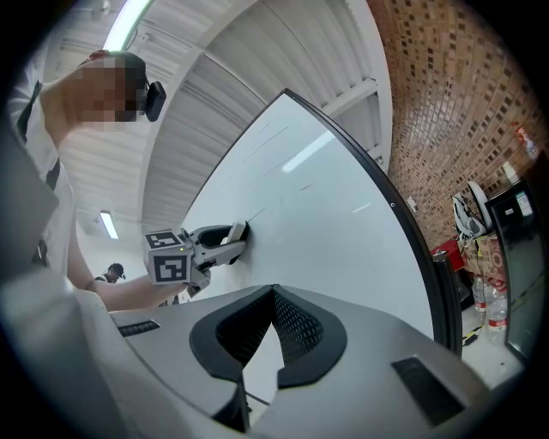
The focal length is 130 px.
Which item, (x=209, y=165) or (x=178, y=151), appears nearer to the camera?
(x=178, y=151)

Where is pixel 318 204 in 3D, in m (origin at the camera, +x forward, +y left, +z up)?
(0.218, -0.079, 0.026)

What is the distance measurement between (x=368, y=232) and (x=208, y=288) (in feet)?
1.77

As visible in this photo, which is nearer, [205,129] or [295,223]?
[295,223]

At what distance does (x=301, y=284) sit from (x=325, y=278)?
0.05 metres

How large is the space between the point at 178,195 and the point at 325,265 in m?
2.79

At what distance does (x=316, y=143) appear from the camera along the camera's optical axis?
0.788 feet

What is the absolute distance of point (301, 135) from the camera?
0.883 feet

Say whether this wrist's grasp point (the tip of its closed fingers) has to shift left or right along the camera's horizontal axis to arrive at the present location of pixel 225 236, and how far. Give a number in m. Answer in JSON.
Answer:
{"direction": "left", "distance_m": 0.115}

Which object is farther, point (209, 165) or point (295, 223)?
point (209, 165)

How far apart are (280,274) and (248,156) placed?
0.37 m

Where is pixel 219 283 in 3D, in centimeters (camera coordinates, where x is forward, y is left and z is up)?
(38.5, 17.9, -21.4)

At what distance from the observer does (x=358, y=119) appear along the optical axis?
1.69 meters

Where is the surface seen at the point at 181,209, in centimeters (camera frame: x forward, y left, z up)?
(250.1, 202.0, 20.9)

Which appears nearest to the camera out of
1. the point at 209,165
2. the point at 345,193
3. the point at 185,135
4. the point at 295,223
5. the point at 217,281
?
the point at 345,193

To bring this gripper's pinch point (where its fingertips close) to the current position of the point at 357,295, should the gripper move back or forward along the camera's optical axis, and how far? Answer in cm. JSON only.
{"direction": "forward", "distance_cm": 4.4}

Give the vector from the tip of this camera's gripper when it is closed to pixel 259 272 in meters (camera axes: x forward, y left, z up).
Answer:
(0.171, 0.024, -0.067)

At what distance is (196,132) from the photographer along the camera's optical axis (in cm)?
135.1

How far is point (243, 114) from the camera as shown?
4.471 ft

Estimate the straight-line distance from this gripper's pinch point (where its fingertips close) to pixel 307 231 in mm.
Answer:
138

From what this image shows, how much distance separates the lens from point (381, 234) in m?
0.15

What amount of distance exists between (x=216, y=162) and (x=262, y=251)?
81.37 inches

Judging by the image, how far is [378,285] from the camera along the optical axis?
0.14m

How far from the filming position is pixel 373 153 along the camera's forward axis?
2381 mm

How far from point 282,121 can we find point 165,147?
1.91 metres

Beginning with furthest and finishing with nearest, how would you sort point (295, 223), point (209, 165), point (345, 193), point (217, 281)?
point (209, 165)
point (217, 281)
point (295, 223)
point (345, 193)

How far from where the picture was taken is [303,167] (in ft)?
0.82
